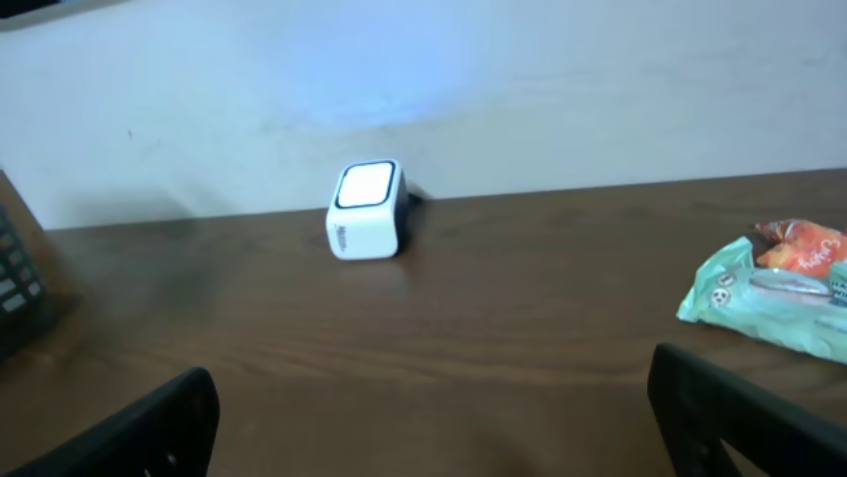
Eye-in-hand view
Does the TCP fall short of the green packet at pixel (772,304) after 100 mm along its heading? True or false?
true
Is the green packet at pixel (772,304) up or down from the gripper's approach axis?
down
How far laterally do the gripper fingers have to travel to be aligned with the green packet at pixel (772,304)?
250 mm to the right
